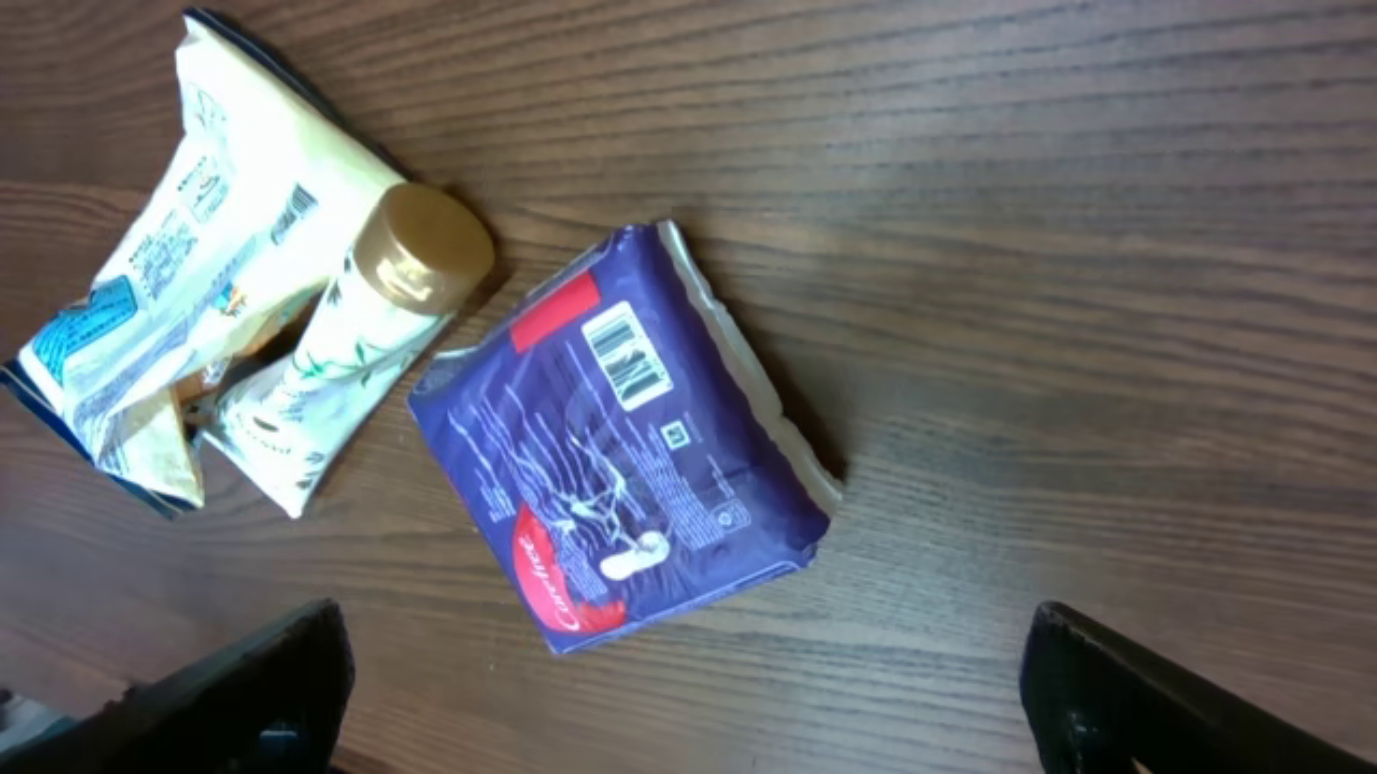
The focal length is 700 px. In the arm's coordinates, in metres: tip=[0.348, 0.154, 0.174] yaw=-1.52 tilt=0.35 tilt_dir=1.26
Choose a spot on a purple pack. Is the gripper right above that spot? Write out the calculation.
Purple pack: pixel (652, 495)
Spot straight below the gripper: (844, 338)
Gap right in the picture ≈ -0.054 m
Gap up in the picture ≈ -0.046 m
Picture right, in the arm's axes = (cos(yaw), sin(yaw)) = (cos(-1.52), sin(-1.52)) = (0.051, -0.999)
Picture up, in the arm's axes = (-sin(yaw), cos(yaw)) = (0.999, 0.051)
Move = gap right · picture right + gap up · picture up = -0.054 · (0.051, -0.999) + (-0.046) · (0.999, 0.051) = (-0.049, 0.052) m
Target = tip + move = (0.348, 0.154) + (-0.049, 0.052) = (0.299, 0.206) m
Distance to move = √((-0.049)² + 0.052²) = 0.071 m
Lined up (within 0.02 m)? 0.071 ≥ 0.02, so no
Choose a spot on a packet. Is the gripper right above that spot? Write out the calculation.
Packet: pixel (237, 239)
Spot straight below the gripper: (844, 338)
Gap right in the picture ≈ -0.262 m
Gap up in the picture ≈ 0.029 m
Picture right, in the arm's axes = (cos(yaw), sin(yaw)) = (cos(-1.52), sin(-1.52)) = (0.051, -0.999)
Picture up, in the arm's axes = (-sin(yaw), cos(yaw)) = (0.999, 0.051)
Move = gap right · picture right + gap up · picture up = -0.262 · (0.051, -0.999) + 0.029 · (0.999, 0.051) = (0.016, 0.263) m
Target = tip + move = (0.348, 0.154) + (0.016, 0.263) = (0.364, 0.417) m
Distance to move = √(0.016² + 0.263²) = 0.263 m
Lined up (within 0.02 m)? 0.263 ≥ 0.02, so no
